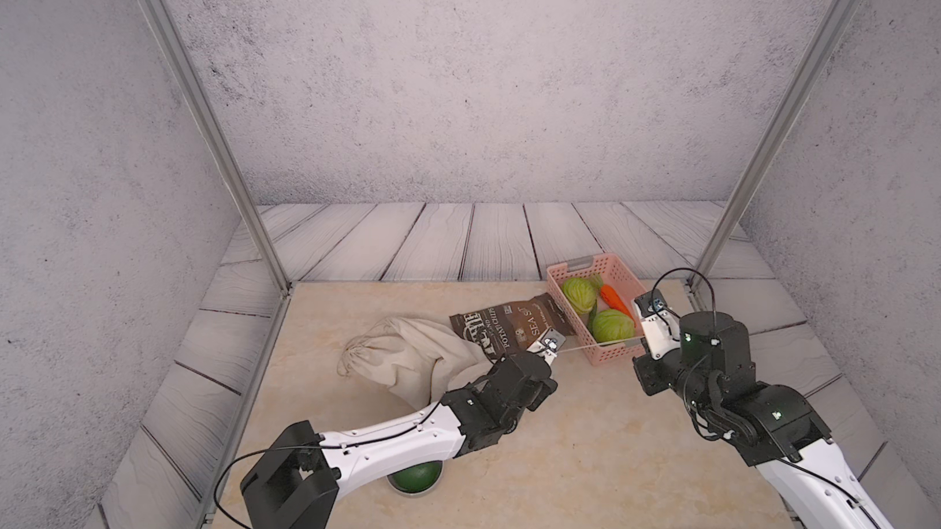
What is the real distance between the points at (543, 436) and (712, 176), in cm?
72.4
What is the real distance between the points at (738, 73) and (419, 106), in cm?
63.6
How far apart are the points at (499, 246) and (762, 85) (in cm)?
65.1
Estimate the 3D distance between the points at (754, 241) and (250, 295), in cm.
123.6
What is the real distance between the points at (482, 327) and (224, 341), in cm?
59.7
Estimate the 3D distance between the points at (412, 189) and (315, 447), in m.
0.734
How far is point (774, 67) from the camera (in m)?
0.850
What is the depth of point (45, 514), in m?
0.566
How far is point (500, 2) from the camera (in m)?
0.770
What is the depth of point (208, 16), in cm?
78.2
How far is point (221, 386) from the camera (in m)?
0.970
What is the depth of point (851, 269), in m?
0.769
